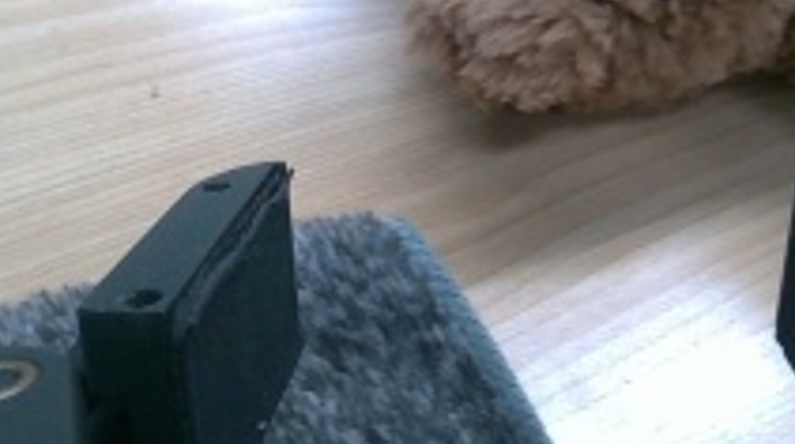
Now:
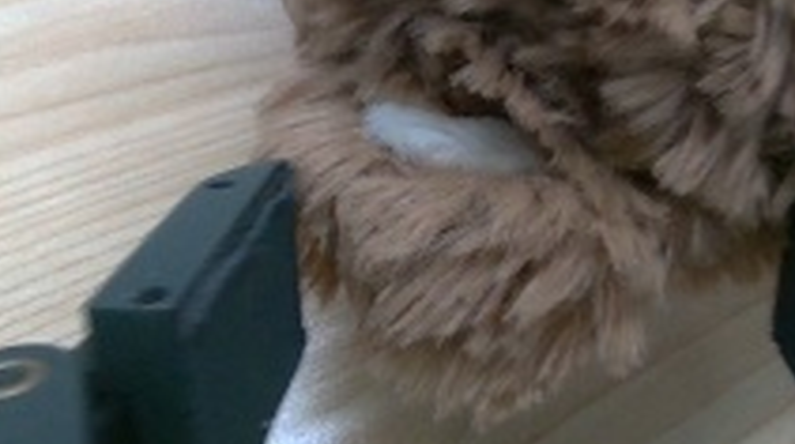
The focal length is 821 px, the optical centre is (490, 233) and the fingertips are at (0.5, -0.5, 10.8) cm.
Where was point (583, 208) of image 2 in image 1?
[570, 3]
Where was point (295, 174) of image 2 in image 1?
[425, 18]
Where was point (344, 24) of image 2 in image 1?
out of view
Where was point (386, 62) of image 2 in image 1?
out of view
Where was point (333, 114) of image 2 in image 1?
out of view
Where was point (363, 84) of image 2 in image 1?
out of view
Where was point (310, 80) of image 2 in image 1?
out of view
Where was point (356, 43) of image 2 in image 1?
out of view
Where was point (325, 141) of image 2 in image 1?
out of view
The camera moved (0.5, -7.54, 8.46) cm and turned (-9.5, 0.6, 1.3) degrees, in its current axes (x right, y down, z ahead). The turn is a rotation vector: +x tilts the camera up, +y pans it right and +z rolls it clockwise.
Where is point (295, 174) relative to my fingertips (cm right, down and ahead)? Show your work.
In image 1: (425, 18)
Lens distortion: small
With the camera's turn undone = (425, 18) rotated by (9.5, -0.6, -1.3) degrees = (405, -134)
Shift in y = -134 - 174 = -308 px
Pixels from centre = -134 - 233 = -367 px
Depth = (focal length * move down - pixels from centre * move ahead) / shift = (821 * (-7.54) - (-367) * 8.46) / (-308) = (-6190.34 - (-3104.82)) / (-308) = -3085.52 / (-308) = 10.0 cm
Right of the camera = (x - centre x) * depth / focal length = (295 - 490) * 10.0 / 821 = -2.4 cm
Down from the camera = (y - centre y) * depth / focal length = (174 - 233) * 10.0 / 821 = -0.7 cm
Offset = (right, down, depth) - fingertips = (-2.4, -0.7, 10.0) - (0.5, -0.5, 10.8) = (-2.9, -0.2, -0.8) cm
Between the fingers? maybe
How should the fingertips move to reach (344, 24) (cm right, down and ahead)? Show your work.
In image 1: out of view, so can't triangulate
Depth: about 10.2 cm
Right of the camera = (x - centre x) * depth / focal length = (344 - 490) * 10.2 / 821 = -1.8 cm
Down from the camera = (y - centre y) * depth / focal length = (24 - 233) * 10.2 / 821 = -2.6 cm
Offset = (right, down, depth) - fingertips = (-1.8, -2.6, 10.2) - (0.5, -0.5, 10.8) = (-2.3, -2.1, -0.6) cm
Between the fingers? no
